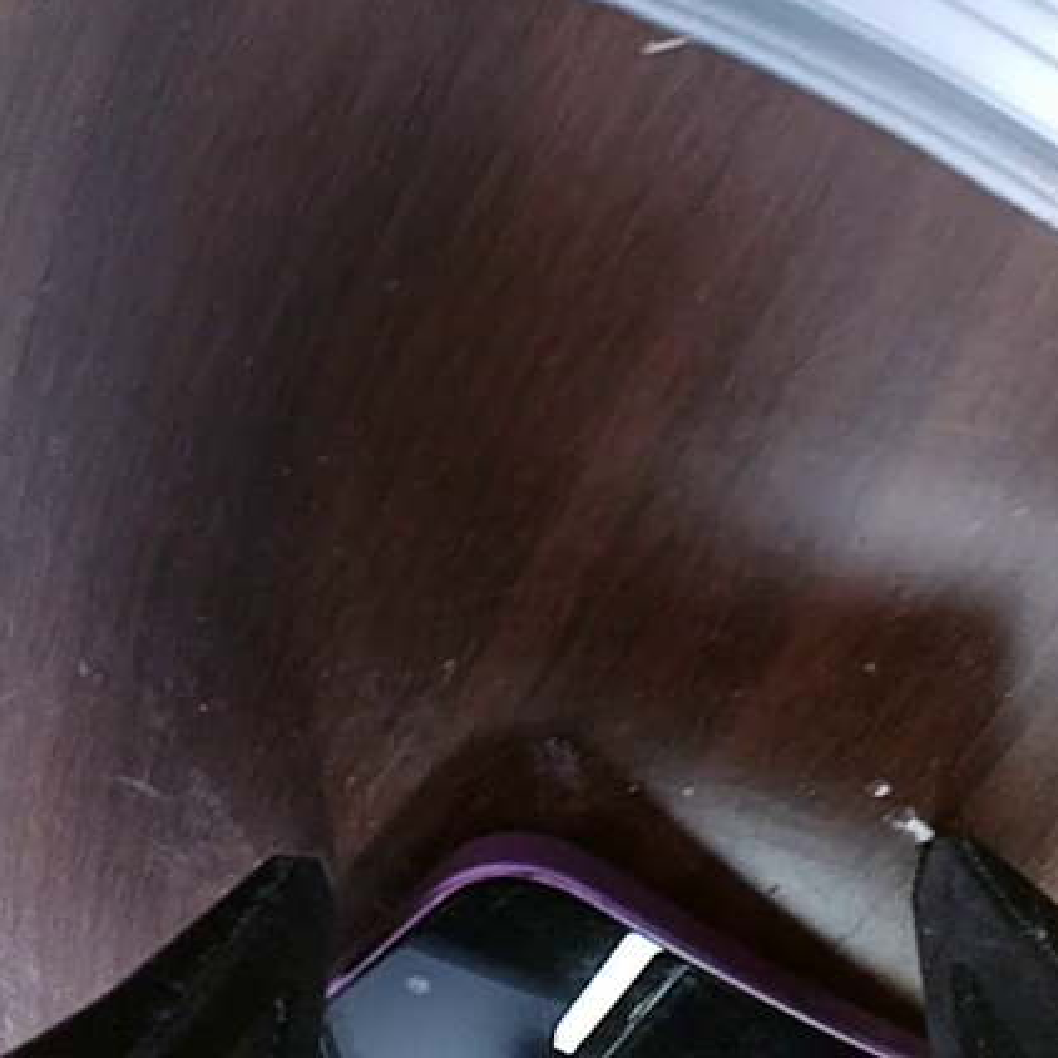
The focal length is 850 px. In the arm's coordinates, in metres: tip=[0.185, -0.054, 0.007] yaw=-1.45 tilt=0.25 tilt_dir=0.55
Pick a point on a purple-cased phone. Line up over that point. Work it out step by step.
Purple-cased phone: at (520, 856)
Spot straight below the gripper: (620, 905)
Error right in the image ≈ -0.012 m
Error up in the image ≈ 0.008 m
Image right, in the arm's axes = (cos(yaw), sin(yaw)) = (cos(-1.45), sin(-1.45)) = (0.121, -0.993)
Image up, in the arm's axes = (-sin(yaw), cos(yaw)) = (0.993, 0.121)
Move = error right × image right + error up × image up = -0.012 × (0.121, -0.993) + 0.008 × (0.993, 0.121) = (0.006, 0.013) m
New position = tip + move = (0.185, -0.054) + (0.006, 0.013) = (0.191, -0.041) m
Distance to move = √(0.006² + 0.013²) = 0.014 m
Lined up already (within 0.02 m)? 0.014 < 0.02, so yes
